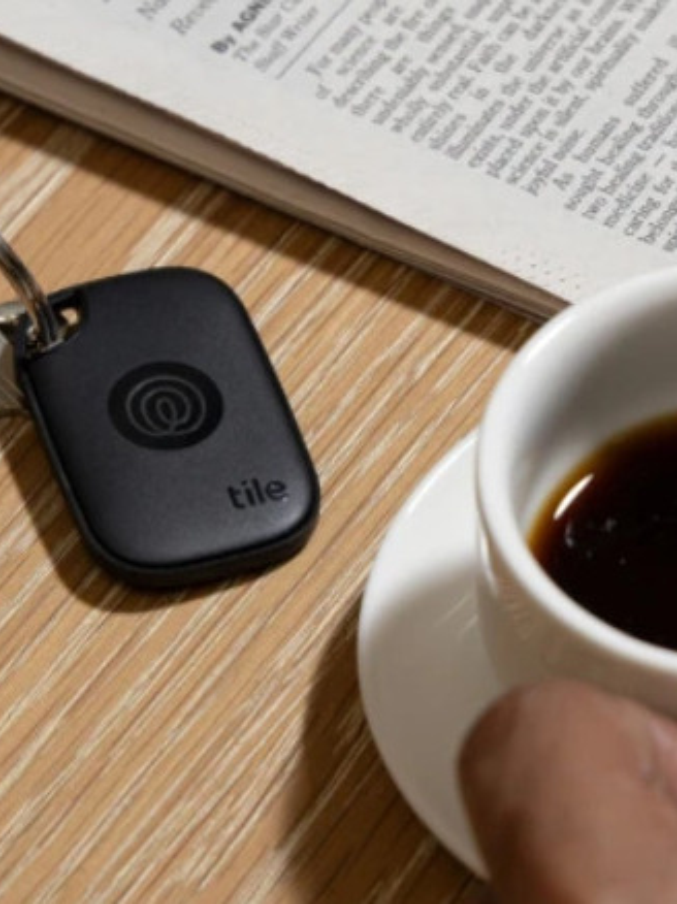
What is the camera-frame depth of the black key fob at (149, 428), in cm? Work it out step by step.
Edge pixels: (110, 275), (233, 579)
Physical span parallel to the image plane ≈ 5.5 cm
Span in pixels = √((233 − 110)² + (579 − 275)²) = 328 px
Focal length ≈ 3490 px
Distance from the camera = focal length × physical span ÷ span in pixels = 3490 × 5.5 ÷ 328 = 58.5 cm
